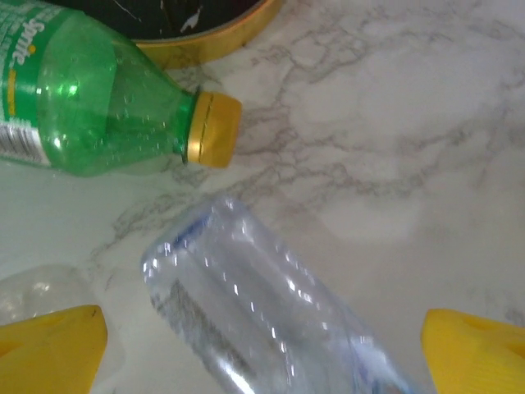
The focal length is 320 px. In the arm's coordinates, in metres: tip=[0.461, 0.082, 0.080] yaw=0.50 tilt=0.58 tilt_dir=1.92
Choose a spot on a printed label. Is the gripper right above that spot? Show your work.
Printed label: pixel (28, 24)
Spot straight below the gripper: (252, 293)
Error right in the picture ≈ -0.074 m
Error up in the picture ≈ 0.092 m
Picture right, in the arm's axes = (cos(yaw), sin(yaw)) = (cos(0.50), sin(0.50)) = (0.878, 0.479)
Picture up, in the arm's axes = (-sin(yaw), cos(yaw)) = (-0.479, 0.878)
Move = error right × picture right + error up × picture up = -0.074 × (0.878, 0.479) + 0.092 × (-0.479, 0.878) = (-0.109, 0.045) m
Goal = tip + move = (0.461, 0.082) + (-0.109, 0.045) = (0.352, 0.127) m
Length of the move = √((-0.109)² + 0.045²) = 0.118 m
Lined up (within 0.02 m)? 0.118 ≥ 0.02, so no
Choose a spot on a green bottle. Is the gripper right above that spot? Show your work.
Green bottle: pixel (88, 107)
Spot straight below the gripper: (252, 293)
Error right in the picture ≈ -0.058 m
Error up in the picture ≈ 0.068 m
Picture right, in the arm's axes = (cos(yaw), sin(yaw)) = (cos(0.50), sin(0.50)) = (0.878, 0.479)
Picture up, in the arm's axes = (-sin(yaw), cos(yaw)) = (-0.479, 0.878)
Move = error right × picture right + error up × picture up = -0.058 × (0.878, 0.479) + 0.068 × (-0.479, 0.878) = (-0.083, 0.032) m
Goal = tip + move = (0.461, 0.082) + (-0.083, 0.032) = (0.378, 0.114) m
Length of the move = √((-0.083)² + 0.032²) = 0.089 m
Lined up (within 0.02 m)? 0.089 ≥ 0.02, so no
